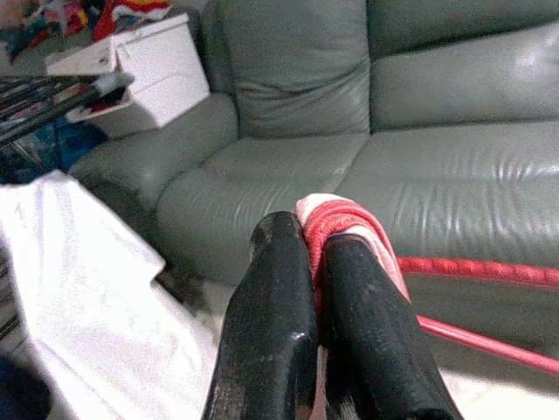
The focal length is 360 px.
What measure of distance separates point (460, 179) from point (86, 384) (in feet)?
2.634

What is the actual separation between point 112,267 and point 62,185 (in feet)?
0.571

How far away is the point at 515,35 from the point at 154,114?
1.069 meters

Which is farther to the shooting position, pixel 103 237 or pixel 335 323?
pixel 103 237

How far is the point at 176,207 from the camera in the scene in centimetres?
100.6

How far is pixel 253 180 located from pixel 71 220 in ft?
1.659

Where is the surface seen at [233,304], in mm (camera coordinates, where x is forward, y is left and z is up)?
(66, 9, -18)

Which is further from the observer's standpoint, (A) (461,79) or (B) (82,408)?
(A) (461,79)

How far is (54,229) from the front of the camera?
551 mm

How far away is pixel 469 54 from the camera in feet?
3.248

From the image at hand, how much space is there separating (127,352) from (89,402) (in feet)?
0.411

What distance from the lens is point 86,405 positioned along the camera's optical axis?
0.437 metres

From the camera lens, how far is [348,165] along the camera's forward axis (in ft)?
3.211

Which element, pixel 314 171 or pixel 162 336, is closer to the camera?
pixel 162 336

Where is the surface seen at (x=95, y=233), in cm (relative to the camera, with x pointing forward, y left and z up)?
(66.5, 35.3, -4.5)

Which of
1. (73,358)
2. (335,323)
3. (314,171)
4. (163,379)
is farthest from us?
(314,171)

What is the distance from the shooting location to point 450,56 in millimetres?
1018

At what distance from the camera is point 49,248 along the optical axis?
509 millimetres

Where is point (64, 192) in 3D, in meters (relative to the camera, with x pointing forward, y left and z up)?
(0.637, 0.396, 0.032)

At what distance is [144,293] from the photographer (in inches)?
27.58

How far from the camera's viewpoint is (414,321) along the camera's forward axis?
61 millimetres

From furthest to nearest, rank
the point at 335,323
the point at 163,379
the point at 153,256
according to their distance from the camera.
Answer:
1. the point at 153,256
2. the point at 163,379
3. the point at 335,323

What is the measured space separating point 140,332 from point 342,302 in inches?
26.23
